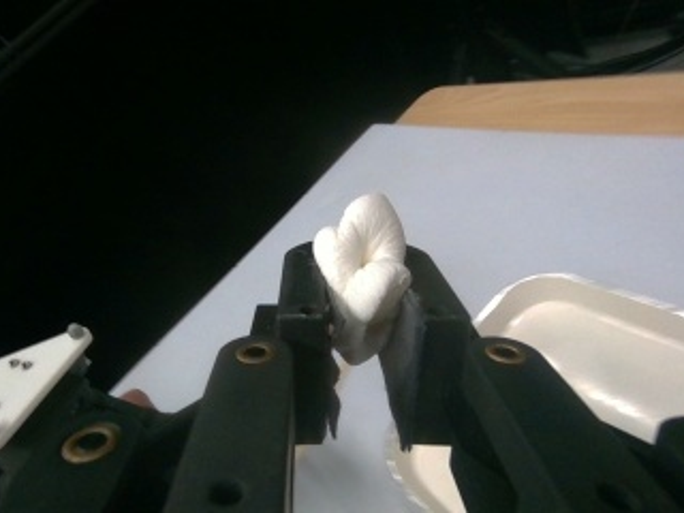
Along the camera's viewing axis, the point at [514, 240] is 13.3in out.
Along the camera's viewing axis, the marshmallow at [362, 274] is 3.6in out.
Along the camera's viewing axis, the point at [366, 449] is 11.3in out.
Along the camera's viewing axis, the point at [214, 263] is 40.2in out.
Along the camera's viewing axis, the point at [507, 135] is 16.7in out.
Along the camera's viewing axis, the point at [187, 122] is 36.8in out.
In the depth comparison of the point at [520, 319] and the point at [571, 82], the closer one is the point at [520, 319].
